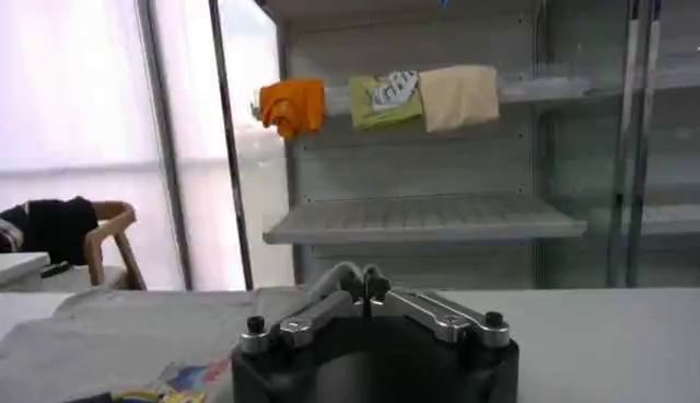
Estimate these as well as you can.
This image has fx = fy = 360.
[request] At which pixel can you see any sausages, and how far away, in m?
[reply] Not visible.
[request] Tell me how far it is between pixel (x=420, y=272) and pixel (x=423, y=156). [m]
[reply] About 0.44 m.
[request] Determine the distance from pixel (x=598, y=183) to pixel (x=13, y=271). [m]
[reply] About 1.58 m.
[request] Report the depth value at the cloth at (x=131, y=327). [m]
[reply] About 0.45 m.
